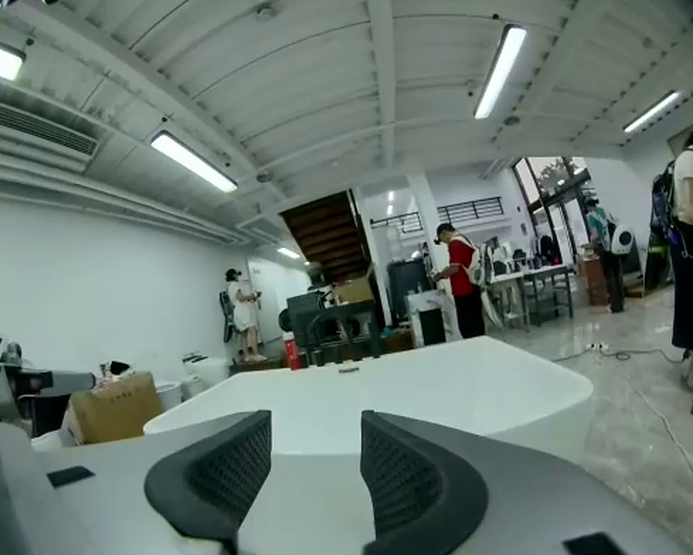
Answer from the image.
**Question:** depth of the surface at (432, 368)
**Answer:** Approx. 0.79m

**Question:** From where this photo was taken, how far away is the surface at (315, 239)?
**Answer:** Approx. 4.27m

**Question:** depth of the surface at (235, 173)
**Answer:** Approx. 2.49m

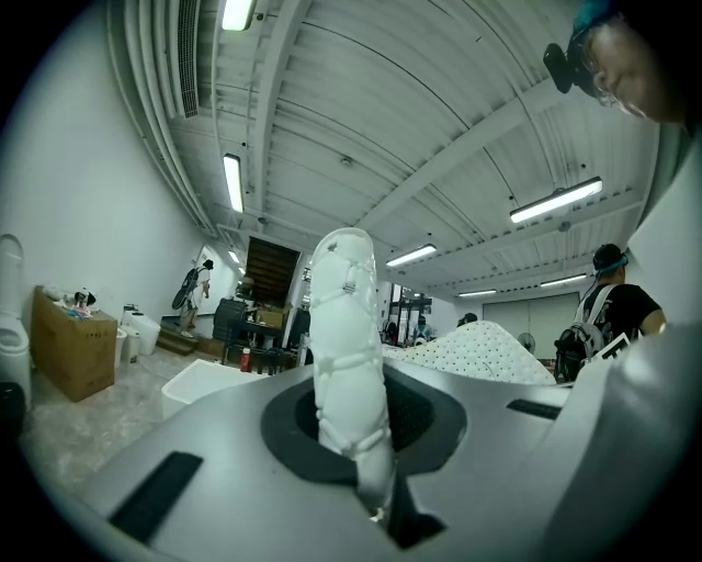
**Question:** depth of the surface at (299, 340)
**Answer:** Approx. 3.36m

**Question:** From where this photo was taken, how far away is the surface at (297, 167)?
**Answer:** Approx. 1.76m

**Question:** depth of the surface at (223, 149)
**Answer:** Approx. 1.44m

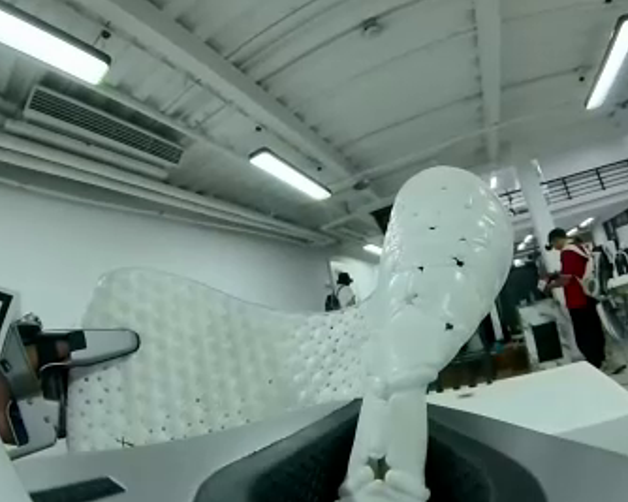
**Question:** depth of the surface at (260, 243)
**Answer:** Approx. 4.04m

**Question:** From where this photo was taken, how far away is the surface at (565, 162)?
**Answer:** Approx. 4.34m

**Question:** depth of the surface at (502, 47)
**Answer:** Approx. 1.60m

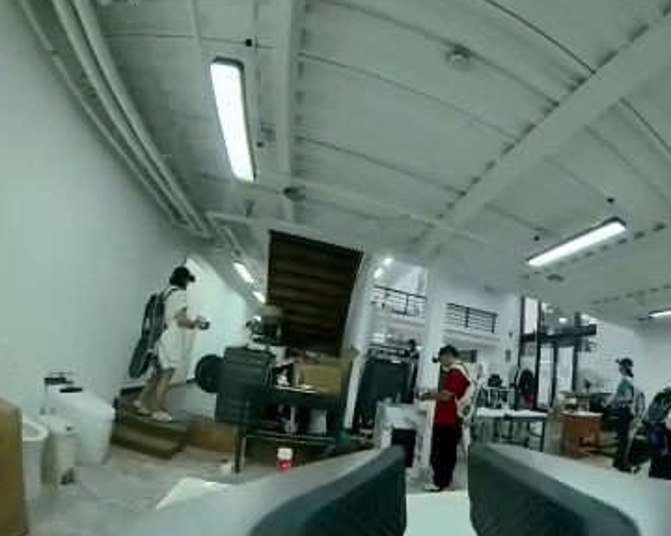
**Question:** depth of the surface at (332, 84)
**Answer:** Approx. 1.80m

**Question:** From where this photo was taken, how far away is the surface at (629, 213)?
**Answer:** Approx. 1.67m

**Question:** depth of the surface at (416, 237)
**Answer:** Approx. 3.46m

